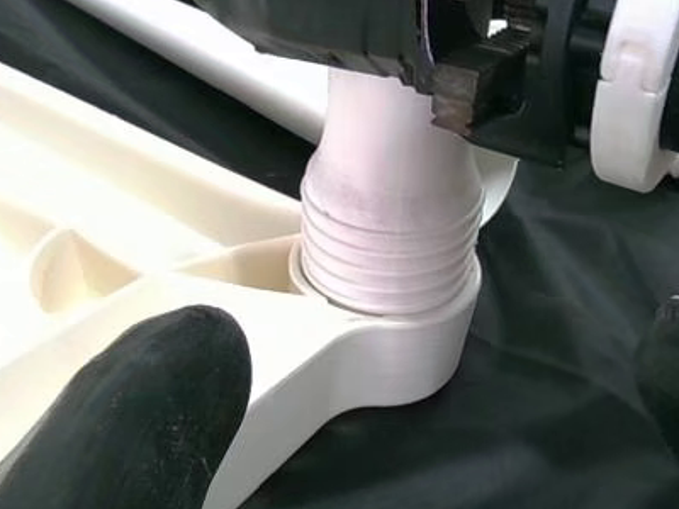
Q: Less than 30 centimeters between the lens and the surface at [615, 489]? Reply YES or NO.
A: YES
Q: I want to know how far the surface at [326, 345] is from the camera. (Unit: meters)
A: approximately 0.179 meters
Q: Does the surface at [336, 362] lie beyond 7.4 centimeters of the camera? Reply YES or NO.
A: YES
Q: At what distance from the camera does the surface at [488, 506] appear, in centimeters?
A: approximately 17.1 centimeters
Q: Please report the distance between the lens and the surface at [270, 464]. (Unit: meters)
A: approximately 0.173 meters
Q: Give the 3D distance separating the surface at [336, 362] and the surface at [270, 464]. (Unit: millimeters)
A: approximately 32 millimeters
